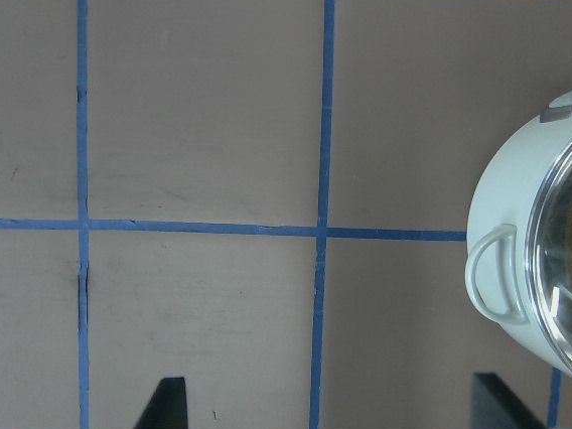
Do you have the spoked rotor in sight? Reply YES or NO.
NO
